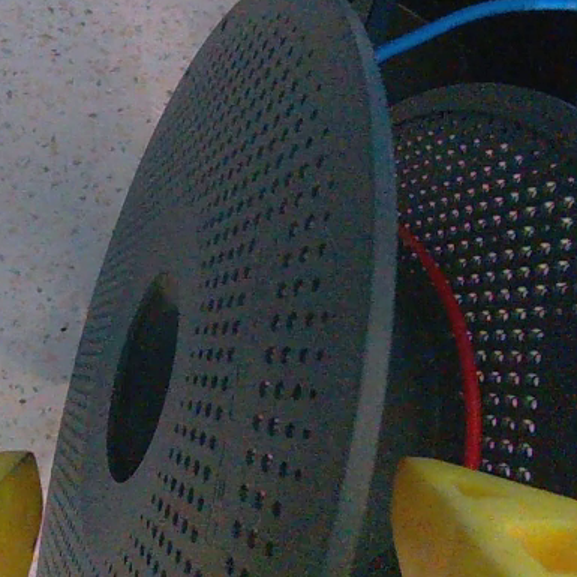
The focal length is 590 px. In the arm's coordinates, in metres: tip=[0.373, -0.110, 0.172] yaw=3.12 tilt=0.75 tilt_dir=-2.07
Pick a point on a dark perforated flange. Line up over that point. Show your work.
Dark perforated flange: pixel (218, 525)
Spot straight below the gripper: (214, 487)
Gap right in the image ≈ -0.004 m
Gap up in the image ≈ -0.003 m
Image right, in the arm's axes = (cos(yaw), sin(yaw)) = (cos(3.12), sin(3.12)) = (-1.000, 0.022)
Image up, in the arm's axes = (-sin(yaw), cos(yaw)) = (-0.022, -1.000)
Move = gap right · image right + gap up · image up = -0.004 · (-1.000, 0.022) + (-0.003) · (-0.022, -1.000) = (0.004, 0.003) m
New position = tip + move = (0.373, -0.110) + (0.004, 0.003) = (0.377, -0.107) m
Distance to move = √(0.004² + 0.003²) = 0.005 m
Lined up before the move (within 0.02 m)? 0.005 < 0.02, so yes
